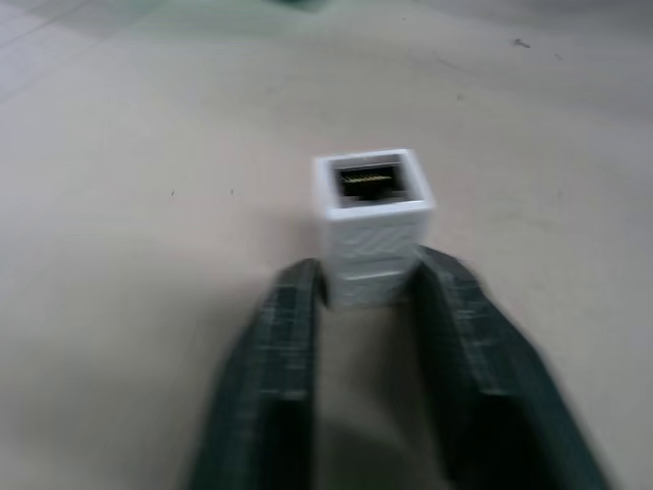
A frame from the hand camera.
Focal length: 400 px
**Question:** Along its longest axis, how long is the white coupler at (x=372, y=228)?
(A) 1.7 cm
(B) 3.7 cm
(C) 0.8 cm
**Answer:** (B)

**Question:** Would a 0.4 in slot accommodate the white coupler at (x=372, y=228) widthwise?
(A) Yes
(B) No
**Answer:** (B)

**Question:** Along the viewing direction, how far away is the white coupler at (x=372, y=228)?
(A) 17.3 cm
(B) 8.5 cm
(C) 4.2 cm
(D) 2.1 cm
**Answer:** (B)

